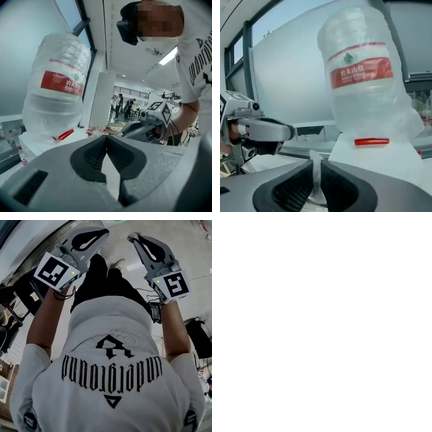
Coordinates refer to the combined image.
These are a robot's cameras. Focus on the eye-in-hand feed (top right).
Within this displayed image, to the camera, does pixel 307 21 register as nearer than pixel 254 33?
Yes

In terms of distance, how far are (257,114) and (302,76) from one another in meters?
1.000

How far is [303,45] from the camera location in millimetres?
1079

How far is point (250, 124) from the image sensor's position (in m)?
0.131

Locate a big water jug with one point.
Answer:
(364,76)

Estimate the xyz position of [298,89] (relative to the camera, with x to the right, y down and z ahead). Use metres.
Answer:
(-0.335, -0.200, 1.148)

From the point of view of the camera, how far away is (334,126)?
105.4cm

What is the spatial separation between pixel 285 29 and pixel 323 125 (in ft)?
4.843

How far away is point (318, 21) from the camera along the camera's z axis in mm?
996

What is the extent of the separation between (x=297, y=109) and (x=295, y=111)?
0.047 m

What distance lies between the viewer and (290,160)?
1226 millimetres

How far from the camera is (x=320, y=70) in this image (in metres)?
1.038

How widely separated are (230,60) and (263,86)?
163.3cm

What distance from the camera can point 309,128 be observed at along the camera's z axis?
3.815 ft

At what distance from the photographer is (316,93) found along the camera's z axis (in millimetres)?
1077

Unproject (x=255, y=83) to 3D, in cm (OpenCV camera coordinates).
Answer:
(-122.4, -41.4, 142.5)

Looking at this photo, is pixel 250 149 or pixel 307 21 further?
pixel 307 21

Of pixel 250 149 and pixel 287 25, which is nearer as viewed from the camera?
pixel 250 149
